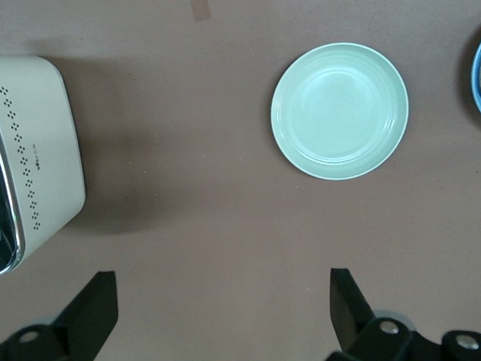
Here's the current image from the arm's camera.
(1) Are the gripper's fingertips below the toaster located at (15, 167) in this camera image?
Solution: Yes.
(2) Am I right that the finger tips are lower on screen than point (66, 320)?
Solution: No.
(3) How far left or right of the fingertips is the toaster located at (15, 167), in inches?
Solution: 9.6 in left.
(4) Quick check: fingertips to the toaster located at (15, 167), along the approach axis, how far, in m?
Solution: Approx. 0.227 m.
